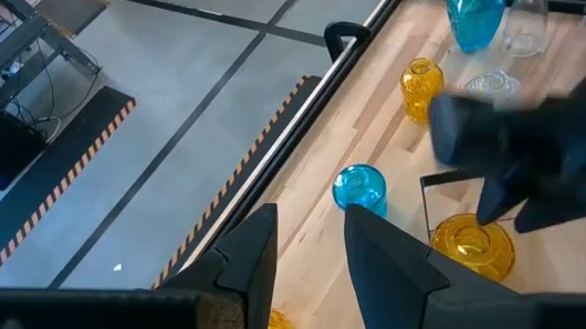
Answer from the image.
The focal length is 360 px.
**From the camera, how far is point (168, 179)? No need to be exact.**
1.9 meters

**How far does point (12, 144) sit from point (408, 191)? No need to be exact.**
2.8 meters

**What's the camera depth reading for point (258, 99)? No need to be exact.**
2.0 meters

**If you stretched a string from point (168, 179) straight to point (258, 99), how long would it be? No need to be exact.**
0.7 meters

